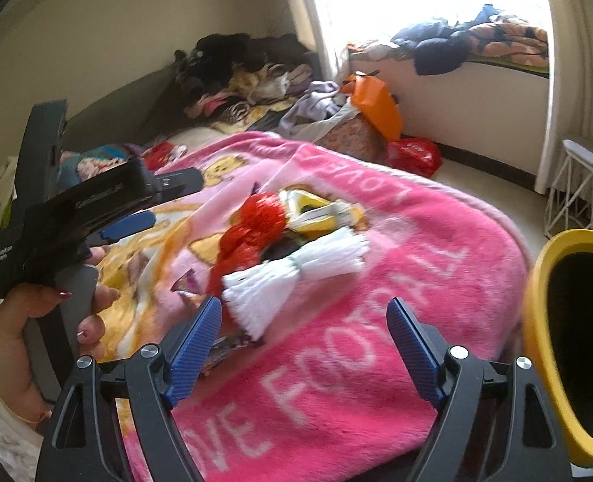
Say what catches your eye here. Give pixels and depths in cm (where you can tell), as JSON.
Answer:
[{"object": "yellow bin", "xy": [569, 343]}, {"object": "red bag", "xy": [253, 228], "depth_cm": 24.9}]

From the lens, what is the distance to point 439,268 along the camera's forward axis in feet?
0.72

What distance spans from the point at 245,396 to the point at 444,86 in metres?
1.58

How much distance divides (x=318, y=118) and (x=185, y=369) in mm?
1452

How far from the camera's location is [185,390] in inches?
2.74

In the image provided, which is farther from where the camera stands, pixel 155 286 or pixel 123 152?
pixel 123 152

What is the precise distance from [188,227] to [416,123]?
1.55 metres

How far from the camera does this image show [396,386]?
15.4cm

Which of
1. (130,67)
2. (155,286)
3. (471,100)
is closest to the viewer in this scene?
(155,286)

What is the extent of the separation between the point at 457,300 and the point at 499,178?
1385 mm

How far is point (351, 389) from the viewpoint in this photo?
0.529 feet

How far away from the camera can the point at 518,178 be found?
959 mm

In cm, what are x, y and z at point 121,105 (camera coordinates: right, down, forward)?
(-144.6, -108.8, 146.7)

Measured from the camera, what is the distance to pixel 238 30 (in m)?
1.80

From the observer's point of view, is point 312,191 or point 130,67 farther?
point 130,67

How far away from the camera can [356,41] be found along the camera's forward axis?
4.585ft

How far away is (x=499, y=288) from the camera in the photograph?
190mm

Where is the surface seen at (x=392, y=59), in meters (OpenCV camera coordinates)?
(0.592, -1.129, 1.192)
